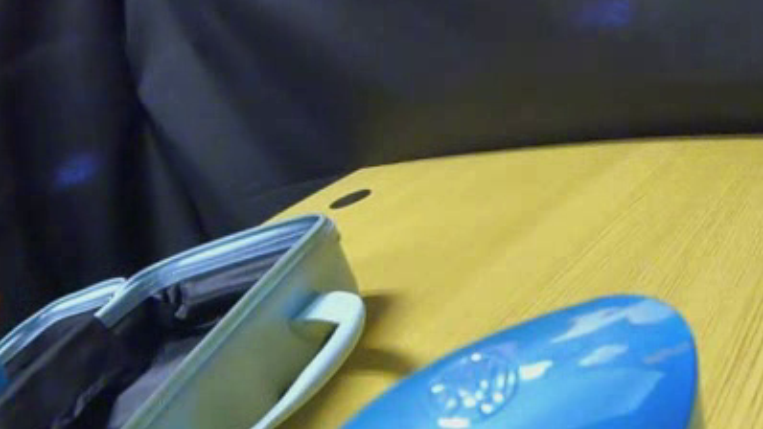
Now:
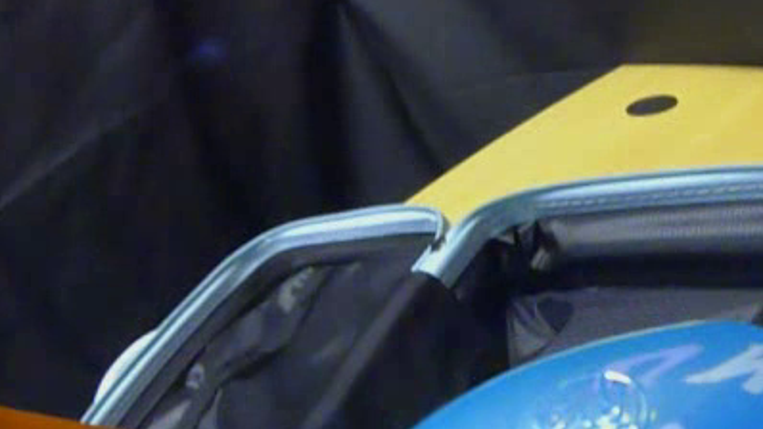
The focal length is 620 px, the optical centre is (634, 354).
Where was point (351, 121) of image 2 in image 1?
[156, 232]
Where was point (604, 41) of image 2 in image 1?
[340, 147]
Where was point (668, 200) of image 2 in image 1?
[237, 255]
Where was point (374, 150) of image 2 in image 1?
hidden
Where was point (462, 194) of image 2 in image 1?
hidden
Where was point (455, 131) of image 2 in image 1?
hidden
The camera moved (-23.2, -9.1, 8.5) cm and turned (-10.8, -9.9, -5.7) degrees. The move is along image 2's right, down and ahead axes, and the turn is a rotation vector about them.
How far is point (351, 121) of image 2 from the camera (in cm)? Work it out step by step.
Match in image 1: (156, 232)
Lens distortion: too large to triangulate
Estimated depth ≈ 93.7 cm
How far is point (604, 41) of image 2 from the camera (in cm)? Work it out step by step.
Match in image 1: (340, 147)
Lens distortion: too large to triangulate
Estimated depth ≈ 69.8 cm
